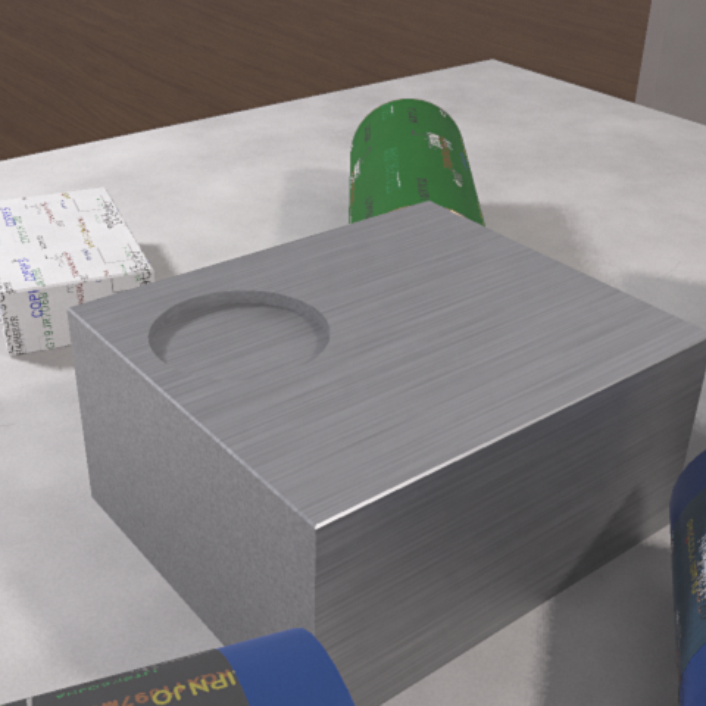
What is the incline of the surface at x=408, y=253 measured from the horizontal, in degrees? 0 deg
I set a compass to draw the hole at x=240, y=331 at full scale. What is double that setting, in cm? 4.6 cm
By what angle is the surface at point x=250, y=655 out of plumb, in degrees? 63 deg
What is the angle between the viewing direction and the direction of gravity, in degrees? 59 deg
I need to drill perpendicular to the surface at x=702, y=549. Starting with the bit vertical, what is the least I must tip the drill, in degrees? 60 deg
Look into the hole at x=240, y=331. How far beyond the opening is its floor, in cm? 0.4 cm
